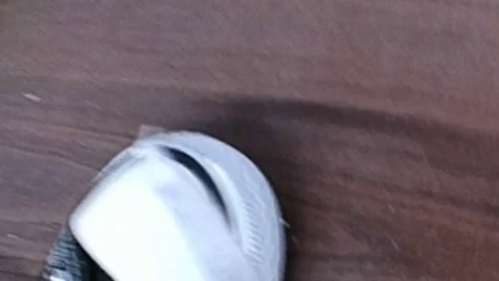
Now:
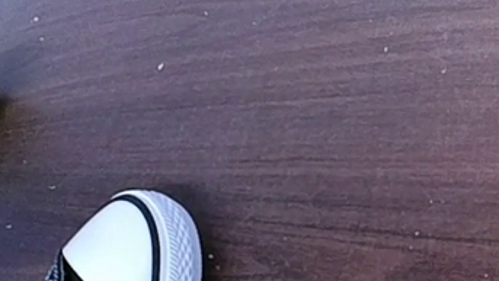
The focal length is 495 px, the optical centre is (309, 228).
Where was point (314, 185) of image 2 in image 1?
[430, 134]
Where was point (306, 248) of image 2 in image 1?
[420, 225]
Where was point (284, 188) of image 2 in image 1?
[386, 132]
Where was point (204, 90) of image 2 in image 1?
out of view
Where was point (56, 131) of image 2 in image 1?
[28, 15]
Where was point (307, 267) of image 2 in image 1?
[423, 251]
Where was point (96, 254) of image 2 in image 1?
[128, 240]
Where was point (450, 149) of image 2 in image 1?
out of view
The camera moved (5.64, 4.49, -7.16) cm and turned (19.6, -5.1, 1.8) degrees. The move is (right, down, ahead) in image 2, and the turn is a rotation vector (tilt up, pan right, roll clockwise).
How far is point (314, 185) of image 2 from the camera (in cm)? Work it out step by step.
In image 1: (430, 134)
Lens distortion: small
With the camera's turn undone = (430, 134) rotated by (-19.6, 5.1, -1.8) degrees = (477, 300)
Shift in x = 477 - 314 = 163 px
Pixels from centre = 477 - 309 = 168 px
Depth = (focal length * move right - pixels from centre * move ahead) / shift = (495 * 5.64 - 168 * (-7.16)) / 163 = (2791.8 - (-1202.88)) / 163 = 3994.68 / 163 = 24.5 cm
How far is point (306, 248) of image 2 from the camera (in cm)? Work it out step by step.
In image 1: (420, 225)
Lens distortion: small
With the camera's turn undone = (420, 225) rotated by (-19.6, 5.1, -1.8) degrees = (478, 399)
Shift in x = 478 - 306 = 172 px
Pixels from centre = 478 - 309 = 169 px
Depth = (focal length * move right - pixels from centre * move ahead) / shift = (495 * 5.64 - 169 * (-7.16)) / 172 = (2791.8 - (-1210.04)) / 172 = 4001.84 / 172 = 23.3 cm
